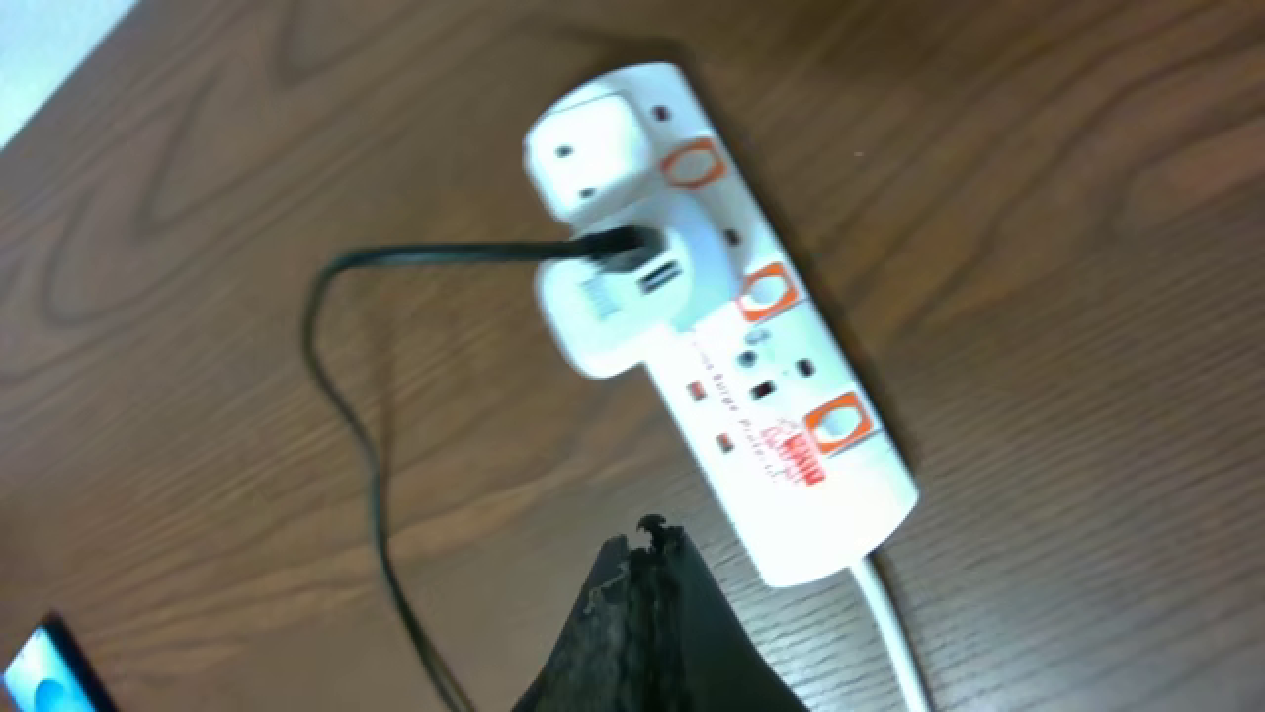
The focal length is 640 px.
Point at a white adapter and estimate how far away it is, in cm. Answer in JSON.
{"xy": [696, 309], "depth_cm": 21.8}
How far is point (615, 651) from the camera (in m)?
0.062
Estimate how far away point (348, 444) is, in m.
0.338
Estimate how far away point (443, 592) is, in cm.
32.5
